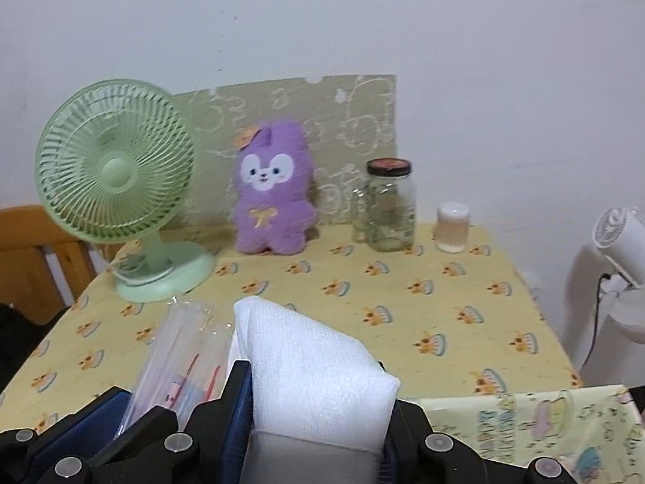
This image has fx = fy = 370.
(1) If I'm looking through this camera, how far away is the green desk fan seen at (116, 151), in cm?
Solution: The camera is 37.3 cm from the green desk fan seen at (116, 151).
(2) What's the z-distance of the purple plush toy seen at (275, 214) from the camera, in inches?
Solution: I'd say 22.8 in.
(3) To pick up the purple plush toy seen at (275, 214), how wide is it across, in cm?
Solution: It measures about 11.9 cm.
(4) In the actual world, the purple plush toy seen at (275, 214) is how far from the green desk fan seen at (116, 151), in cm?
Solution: My estimate is 27.3 cm.
